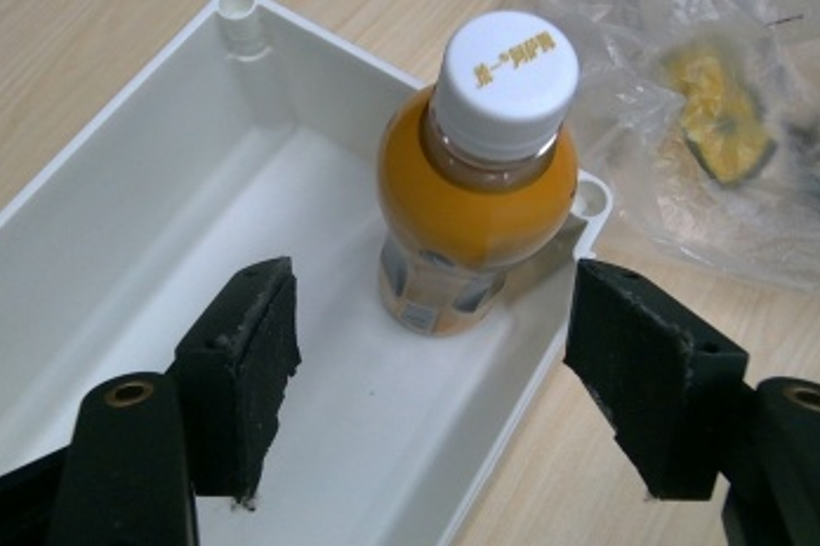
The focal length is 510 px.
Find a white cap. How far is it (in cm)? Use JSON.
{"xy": [507, 81], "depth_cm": 10.7}
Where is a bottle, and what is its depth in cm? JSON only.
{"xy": [477, 154], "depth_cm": 11.7}
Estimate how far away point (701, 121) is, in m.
0.287
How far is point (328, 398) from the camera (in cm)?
24.9
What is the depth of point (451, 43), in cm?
11.0
